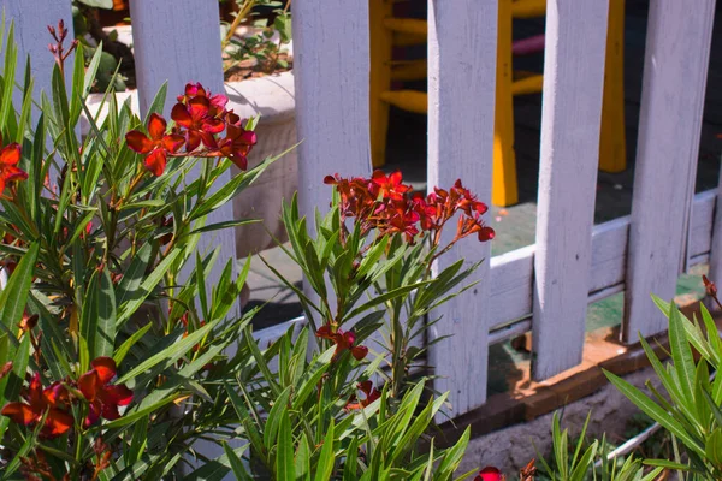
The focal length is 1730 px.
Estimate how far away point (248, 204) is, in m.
2.422
